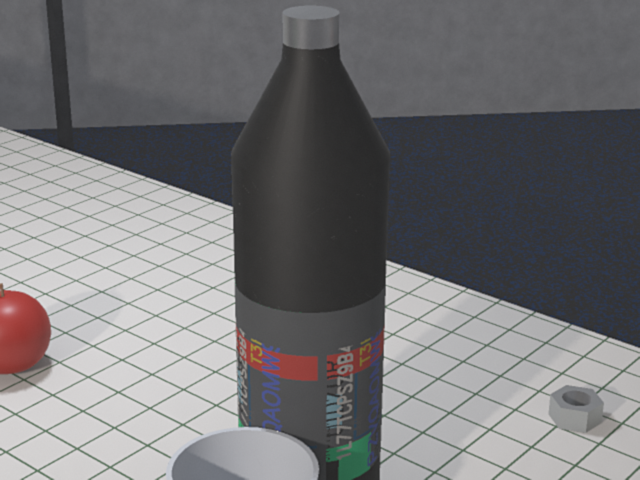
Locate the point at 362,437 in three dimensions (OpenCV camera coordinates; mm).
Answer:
(25, 116, 720)

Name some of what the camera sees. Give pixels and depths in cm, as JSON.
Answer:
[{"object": "bottle", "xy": [312, 255], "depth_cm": 65.7}]

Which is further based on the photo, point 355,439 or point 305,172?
point 355,439

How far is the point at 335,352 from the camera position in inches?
26.95

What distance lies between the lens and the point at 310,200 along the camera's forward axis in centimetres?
64.4

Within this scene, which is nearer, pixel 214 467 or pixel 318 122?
pixel 318 122

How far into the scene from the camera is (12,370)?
0.895m

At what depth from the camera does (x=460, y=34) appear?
4.271 meters

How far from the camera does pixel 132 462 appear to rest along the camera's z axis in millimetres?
810

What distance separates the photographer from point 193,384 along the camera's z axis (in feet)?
2.955

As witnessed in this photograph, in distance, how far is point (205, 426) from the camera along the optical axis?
0.850 metres

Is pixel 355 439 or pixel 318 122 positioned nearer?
pixel 318 122

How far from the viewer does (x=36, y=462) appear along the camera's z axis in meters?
0.809

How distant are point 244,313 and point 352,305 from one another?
0.208ft

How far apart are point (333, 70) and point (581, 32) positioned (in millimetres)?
3840

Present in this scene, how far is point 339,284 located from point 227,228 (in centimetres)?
50.3

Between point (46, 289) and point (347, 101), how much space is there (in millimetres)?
476

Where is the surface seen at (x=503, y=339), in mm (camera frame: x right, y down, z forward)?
(145, 78, 965)
